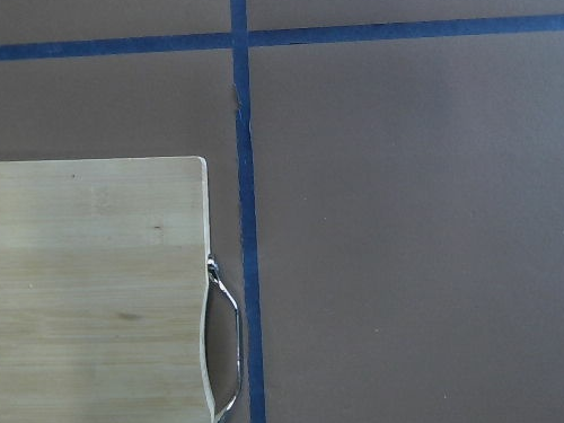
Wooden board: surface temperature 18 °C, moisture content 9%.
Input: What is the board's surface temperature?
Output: The board's surface temperature is 18 °C.
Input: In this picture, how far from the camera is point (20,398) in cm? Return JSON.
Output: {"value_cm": 33.9}
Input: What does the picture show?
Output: A light wooden board with a metal handle lies on a brownish-grey surface marked with crossing strips of blue tape.
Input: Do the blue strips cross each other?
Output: Yes, the blue strips cross near the top.
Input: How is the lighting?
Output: Dim and fairly even
